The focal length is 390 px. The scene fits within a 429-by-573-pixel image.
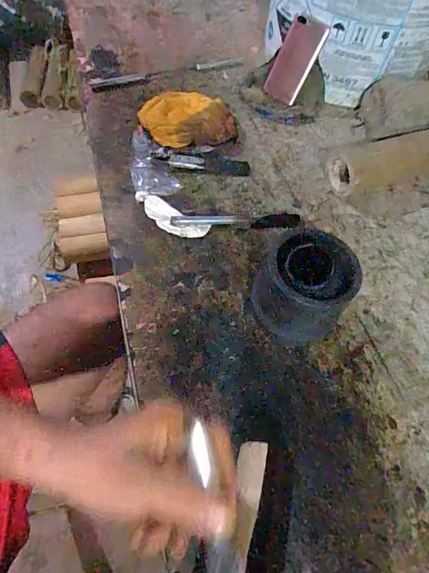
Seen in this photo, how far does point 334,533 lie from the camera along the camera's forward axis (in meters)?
0.376

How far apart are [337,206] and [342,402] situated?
0.976 feet

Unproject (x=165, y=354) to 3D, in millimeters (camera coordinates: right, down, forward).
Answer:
(-56, 76, 449)

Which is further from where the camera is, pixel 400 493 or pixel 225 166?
pixel 225 166

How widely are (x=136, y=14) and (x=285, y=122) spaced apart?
52.9 centimetres

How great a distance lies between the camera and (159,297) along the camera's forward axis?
0.486 m

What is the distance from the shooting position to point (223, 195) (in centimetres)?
57.9

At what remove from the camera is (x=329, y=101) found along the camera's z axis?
0.711 meters

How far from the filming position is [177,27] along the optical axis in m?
0.904

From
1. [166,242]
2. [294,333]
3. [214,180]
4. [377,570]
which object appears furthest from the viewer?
[214,180]

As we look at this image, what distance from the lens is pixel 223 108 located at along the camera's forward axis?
661 millimetres

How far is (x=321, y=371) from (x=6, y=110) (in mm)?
1427

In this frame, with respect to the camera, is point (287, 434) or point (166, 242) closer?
point (287, 434)

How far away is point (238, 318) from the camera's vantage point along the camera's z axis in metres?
0.476

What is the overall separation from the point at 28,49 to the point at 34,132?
30.3cm

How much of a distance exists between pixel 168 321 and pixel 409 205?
1.380 feet

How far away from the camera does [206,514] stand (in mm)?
256

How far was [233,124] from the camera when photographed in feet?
2.134

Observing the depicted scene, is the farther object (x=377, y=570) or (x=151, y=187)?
(x=151, y=187)

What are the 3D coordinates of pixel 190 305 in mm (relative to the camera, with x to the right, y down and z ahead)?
(-29, 23, 482)

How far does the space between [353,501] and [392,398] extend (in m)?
0.119

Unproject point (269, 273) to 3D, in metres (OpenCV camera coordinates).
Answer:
(0.072, -0.017, 0.504)

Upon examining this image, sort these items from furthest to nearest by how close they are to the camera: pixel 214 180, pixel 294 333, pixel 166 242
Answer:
pixel 214 180, pixel 166 242, pixel 294 333
